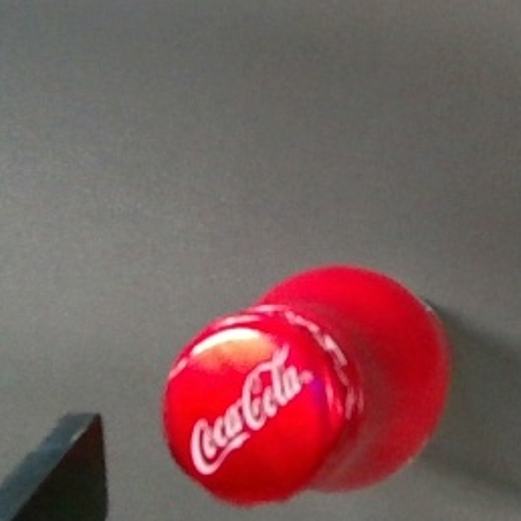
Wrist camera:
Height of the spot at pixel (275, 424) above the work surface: 18 cm
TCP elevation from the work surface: 13 cm
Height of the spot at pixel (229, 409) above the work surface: 18 cm
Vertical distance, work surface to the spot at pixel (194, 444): 18 cm
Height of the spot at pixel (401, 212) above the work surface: 0 cm
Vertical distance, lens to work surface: 29 cm
